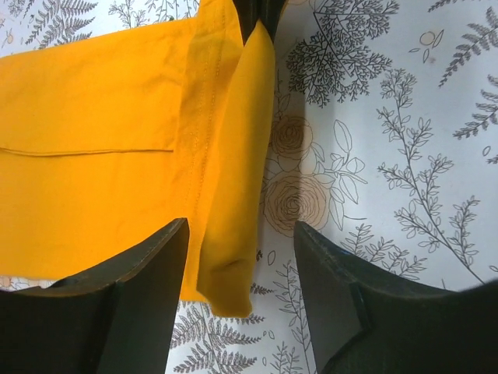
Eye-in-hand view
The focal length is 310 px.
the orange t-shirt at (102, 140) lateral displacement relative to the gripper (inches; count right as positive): -4.3
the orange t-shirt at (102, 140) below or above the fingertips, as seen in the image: above
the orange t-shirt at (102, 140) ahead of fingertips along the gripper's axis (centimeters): 9.9
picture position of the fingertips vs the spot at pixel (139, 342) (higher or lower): higher
